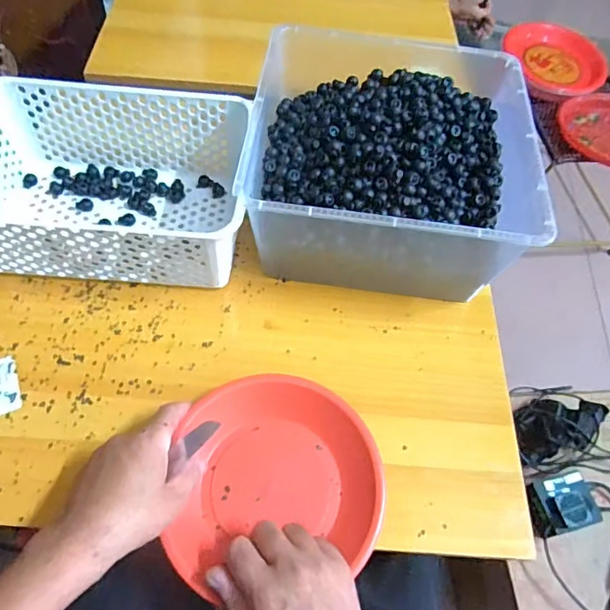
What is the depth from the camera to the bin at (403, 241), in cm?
59.0
